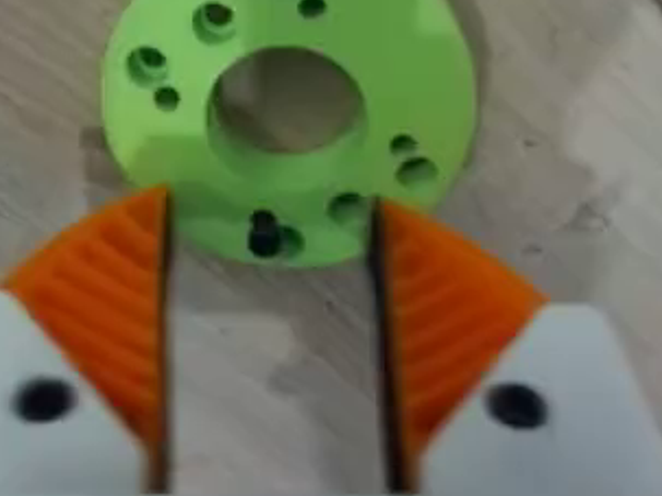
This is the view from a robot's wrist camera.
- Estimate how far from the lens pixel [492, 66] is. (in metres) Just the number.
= 0.198
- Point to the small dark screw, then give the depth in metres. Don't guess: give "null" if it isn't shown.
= [258, 234], 0.210 m
